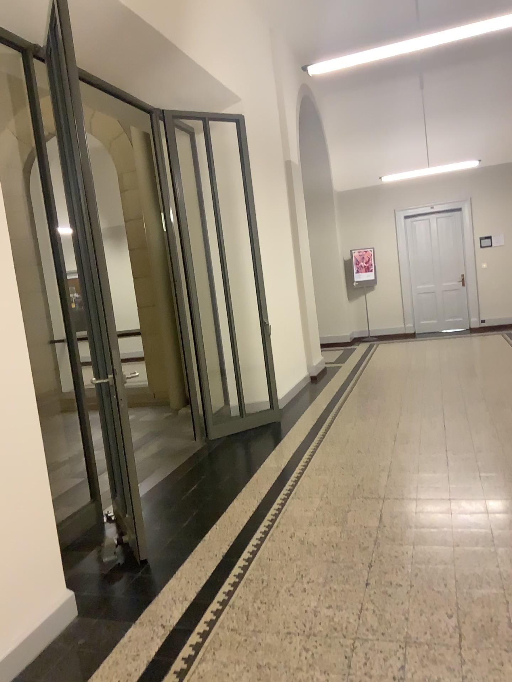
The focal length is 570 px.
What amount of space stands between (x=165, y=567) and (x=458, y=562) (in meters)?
1.51

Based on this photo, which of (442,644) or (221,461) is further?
(221,461)

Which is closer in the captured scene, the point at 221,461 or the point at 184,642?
the point at 184,642

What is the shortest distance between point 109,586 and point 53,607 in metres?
0.37

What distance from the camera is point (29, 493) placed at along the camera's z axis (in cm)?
248

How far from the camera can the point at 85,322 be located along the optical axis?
306cm

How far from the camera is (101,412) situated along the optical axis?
3436 mm

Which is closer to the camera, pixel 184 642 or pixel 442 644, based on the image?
pixel 442 644

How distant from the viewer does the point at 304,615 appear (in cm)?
249

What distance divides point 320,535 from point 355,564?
382 millimetres

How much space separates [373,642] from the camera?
2.26m

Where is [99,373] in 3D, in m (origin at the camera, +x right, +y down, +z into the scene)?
(-0.89, 0.23, 3.23)

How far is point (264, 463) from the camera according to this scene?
14.8 ft

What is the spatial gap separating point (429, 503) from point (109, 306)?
223 cm

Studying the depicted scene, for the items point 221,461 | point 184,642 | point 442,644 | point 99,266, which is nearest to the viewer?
point 442,644

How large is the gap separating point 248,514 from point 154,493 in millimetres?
727

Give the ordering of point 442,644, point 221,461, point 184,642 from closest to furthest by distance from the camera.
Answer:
1. point 442,644
2. point 184,642
3. point 221,461

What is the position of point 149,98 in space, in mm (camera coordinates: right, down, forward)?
(-884, -1970, 4754)

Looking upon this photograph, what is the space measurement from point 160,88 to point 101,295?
2.52m

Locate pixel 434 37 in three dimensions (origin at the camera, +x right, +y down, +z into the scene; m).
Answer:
(1.18, -1.95, 3.73)

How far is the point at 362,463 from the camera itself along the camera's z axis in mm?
4273

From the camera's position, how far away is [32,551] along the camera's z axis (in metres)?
2.50

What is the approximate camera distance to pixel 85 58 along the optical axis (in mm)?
4020
